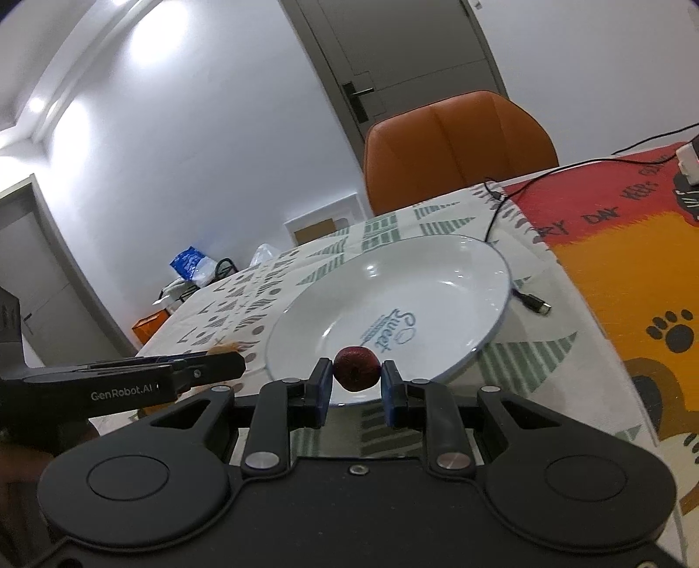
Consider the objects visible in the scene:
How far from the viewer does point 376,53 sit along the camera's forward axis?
131.3 centimetres

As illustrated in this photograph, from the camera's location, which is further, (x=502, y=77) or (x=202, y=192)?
(x=202, y=192)

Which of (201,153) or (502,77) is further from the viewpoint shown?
(201,153)

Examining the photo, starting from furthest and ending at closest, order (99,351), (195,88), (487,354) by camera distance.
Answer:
(99,351)
(195,88)
(487,354)

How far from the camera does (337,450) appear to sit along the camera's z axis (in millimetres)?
193

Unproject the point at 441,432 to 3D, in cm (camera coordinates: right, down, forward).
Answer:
(1.9, 3.3, 6.8)

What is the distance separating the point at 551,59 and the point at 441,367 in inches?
49.69

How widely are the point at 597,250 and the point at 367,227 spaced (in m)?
0.359

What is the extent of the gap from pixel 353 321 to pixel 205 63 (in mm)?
1886

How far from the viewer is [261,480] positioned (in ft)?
0.166

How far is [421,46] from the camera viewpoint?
127.2 centimetres

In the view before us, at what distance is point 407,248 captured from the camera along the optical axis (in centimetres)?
32.0

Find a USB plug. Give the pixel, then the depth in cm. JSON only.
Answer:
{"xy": [535, 304], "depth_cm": 21.9}

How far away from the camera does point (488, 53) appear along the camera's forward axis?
1.229m

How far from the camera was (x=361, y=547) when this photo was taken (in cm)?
3.6

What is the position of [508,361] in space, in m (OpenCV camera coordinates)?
(0.098, 0.048, 0.196)

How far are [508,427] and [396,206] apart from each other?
67.5cm

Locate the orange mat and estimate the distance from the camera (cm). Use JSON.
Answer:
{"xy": [612, 271], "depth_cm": 21.6}

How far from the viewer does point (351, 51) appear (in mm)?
1318

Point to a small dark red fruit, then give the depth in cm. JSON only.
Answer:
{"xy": [357, 368], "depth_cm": 13.0}
